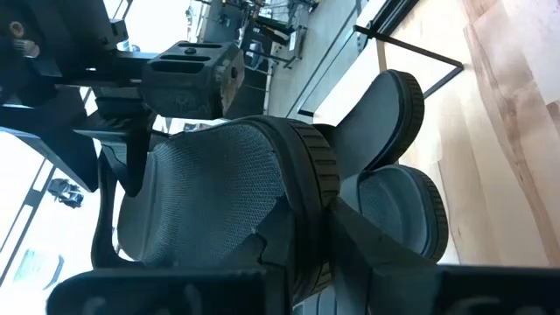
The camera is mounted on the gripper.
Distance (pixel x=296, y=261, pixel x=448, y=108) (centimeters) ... 43.7
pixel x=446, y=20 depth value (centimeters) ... 47.2
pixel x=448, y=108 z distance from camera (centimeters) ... 43.0
